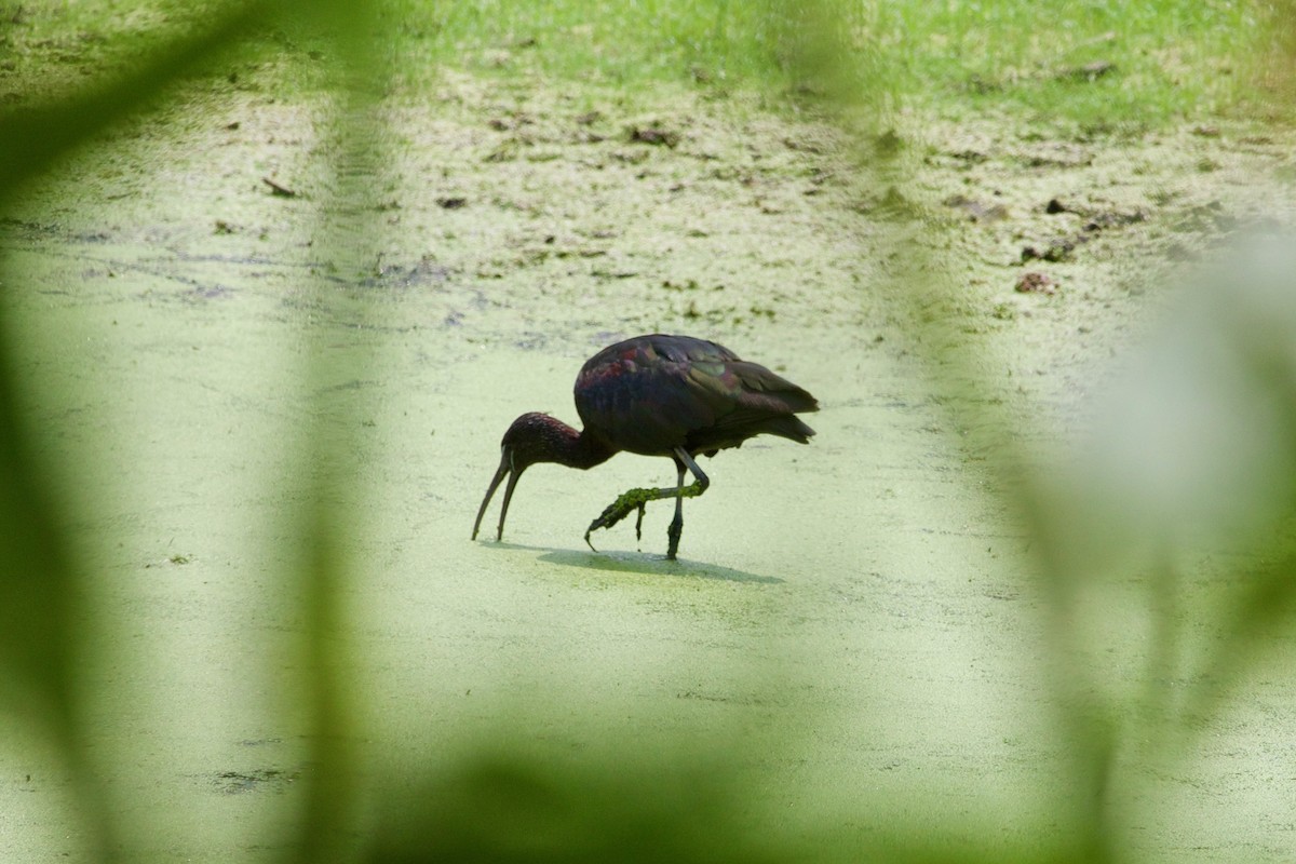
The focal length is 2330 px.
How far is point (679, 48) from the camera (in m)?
1.108
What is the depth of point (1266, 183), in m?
1.112
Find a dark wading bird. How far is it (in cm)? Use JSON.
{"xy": [655, 421], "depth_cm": 268.9}
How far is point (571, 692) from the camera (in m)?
1.120
